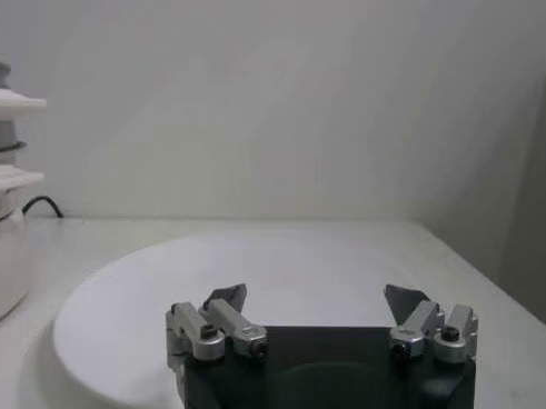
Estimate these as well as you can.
1. Now determine: pixel (331, 137) or pixel (359, 382), which is farther from the camera?
pixel (331, 137)
2. From the camera's point of view, is pixel (489, 179) more than 1000 millimetres away?
no
3. What's the camera depth reading for pixel (349, 17) in millimeters?
560
4. What's the depth to pixel (429, 69) in millimeters?
578
